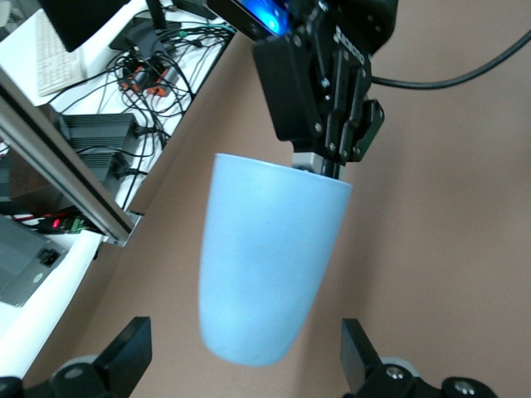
[request] What is the distance between the camera and the small light-blue plastic cup near (275,215)? Report lengths in meters. Answer in a sentence.
[reply] It's 0.193 m away.
[request] I'd like to know the width of the small light-blue plastic cup near (275,215). Report lengths in meters. Tell me briefly.
[reply] Approximately 0.085 m.
